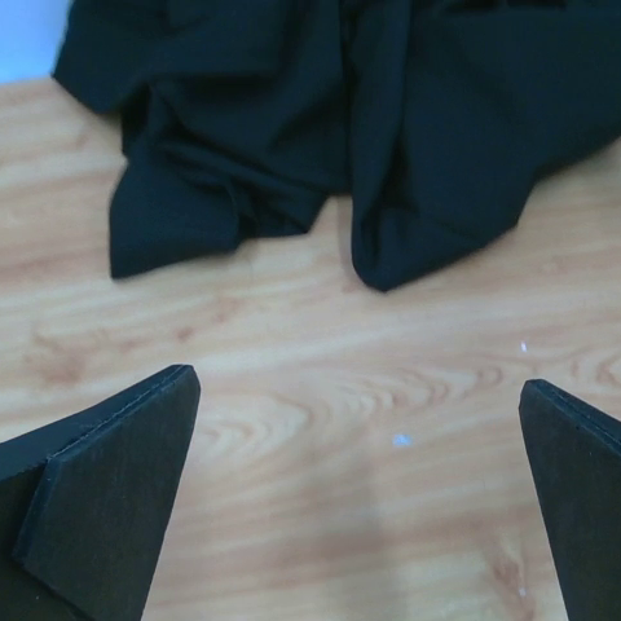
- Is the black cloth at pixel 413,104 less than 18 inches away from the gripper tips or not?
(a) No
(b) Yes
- b
